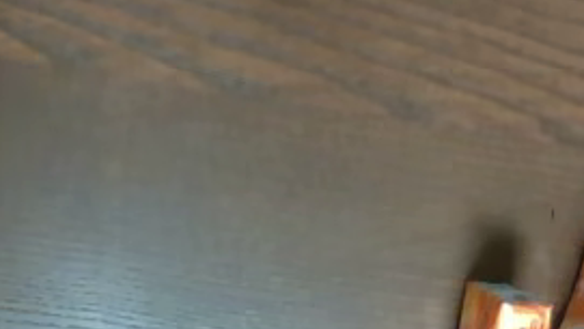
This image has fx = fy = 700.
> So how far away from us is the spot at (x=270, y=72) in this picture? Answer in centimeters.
33.9 cm
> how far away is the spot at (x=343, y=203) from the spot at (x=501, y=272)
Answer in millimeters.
90 mm
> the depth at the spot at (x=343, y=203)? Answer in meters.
0.345 m
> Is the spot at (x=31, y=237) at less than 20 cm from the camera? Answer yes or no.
no
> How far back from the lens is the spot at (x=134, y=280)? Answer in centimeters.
33.5 cm
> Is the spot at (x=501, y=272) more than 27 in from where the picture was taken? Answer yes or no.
no
